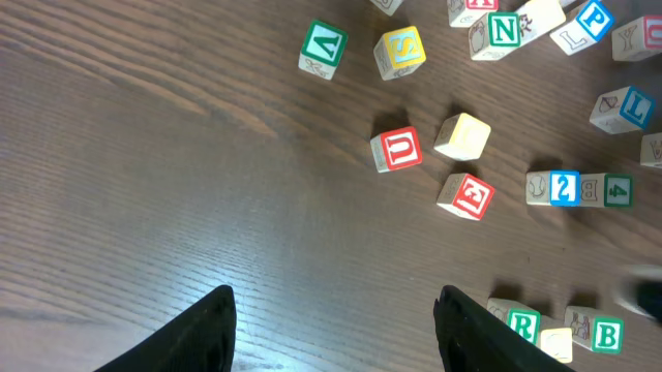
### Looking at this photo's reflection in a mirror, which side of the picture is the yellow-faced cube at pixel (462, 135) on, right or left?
Left

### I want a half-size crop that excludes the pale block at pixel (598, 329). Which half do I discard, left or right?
Right

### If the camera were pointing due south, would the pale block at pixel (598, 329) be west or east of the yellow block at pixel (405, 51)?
West

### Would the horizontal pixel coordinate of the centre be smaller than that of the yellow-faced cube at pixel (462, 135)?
Yes

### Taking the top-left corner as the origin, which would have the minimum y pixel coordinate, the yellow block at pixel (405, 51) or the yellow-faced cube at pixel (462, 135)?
The yellow block

